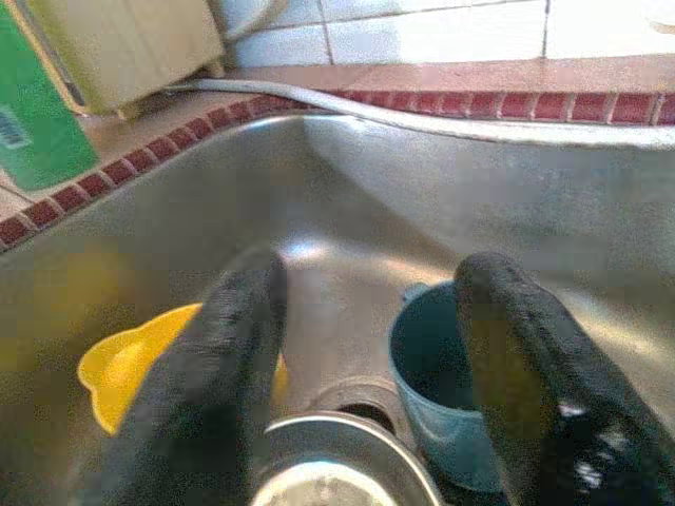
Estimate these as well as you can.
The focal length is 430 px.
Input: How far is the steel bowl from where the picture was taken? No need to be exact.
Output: 25 cm
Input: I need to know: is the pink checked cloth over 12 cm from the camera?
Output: Not in view
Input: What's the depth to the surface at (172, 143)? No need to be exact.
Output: 34 cm
